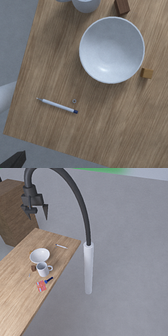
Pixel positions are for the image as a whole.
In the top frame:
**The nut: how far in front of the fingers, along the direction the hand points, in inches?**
12.8

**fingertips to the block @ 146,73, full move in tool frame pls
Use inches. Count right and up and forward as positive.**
+5.4, +0.6, +12.0

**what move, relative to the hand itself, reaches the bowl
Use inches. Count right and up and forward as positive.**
+1.9, +2.9, +12.9

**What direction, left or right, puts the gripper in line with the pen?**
left

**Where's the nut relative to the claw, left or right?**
left

